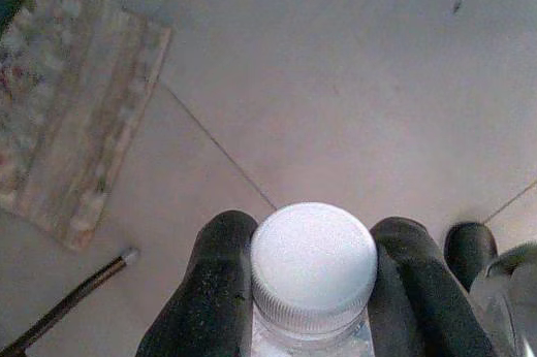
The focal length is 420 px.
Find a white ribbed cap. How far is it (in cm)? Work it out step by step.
Pixel: (314, 255)
Endpoints: (313, 203), (313, 333)
Span in the image = 333 − 203 = 130 px
Actual span ≈ 2.8 cm
Depth = focal length × actual span / span in the image = 420 × 2.8 / 130 = 9.0 cm
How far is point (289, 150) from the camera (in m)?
0.654
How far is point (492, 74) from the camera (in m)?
0.575
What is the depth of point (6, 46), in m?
0.717
